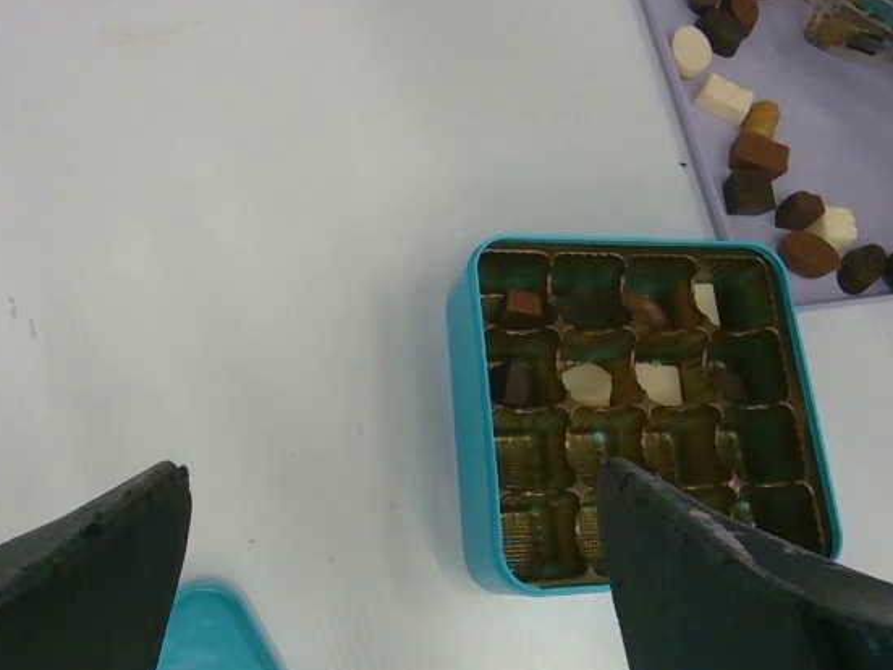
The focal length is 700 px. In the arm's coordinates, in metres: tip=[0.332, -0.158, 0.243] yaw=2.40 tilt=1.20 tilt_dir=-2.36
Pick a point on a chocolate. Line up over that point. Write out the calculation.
Chocolate: at (806, 253)
Where the gripper would land: (342, 555)
Error right in the image ~ 0.291 m
Error up in the image ~ 0.186 m
Image right, in the arm's axes = (cos(yaw), sin(yaw)) = (cos(2.40), sin(2.40)) = (-0.737, 0.675)
Image up, in the arm's axes = (-sin(yaw), cos(yaw)) = (-0.675, -0.737)
Move = error right * image right + error up * image up = 0.291 * (-0.737, 0.675) + 0.186 * (-0.675, -0.737) = (-0.340, 0.059) m
New position = tip + move = (0.332, -0.158) + (-0.340, 0.059) = (-0.008, -0.099) m
Distance to move = sqrt((-0.340)**2 + 0.059**2) = 0.345 m
Lined up to begin with (within 0.02 m)? 0.345 >= 0.02, so no
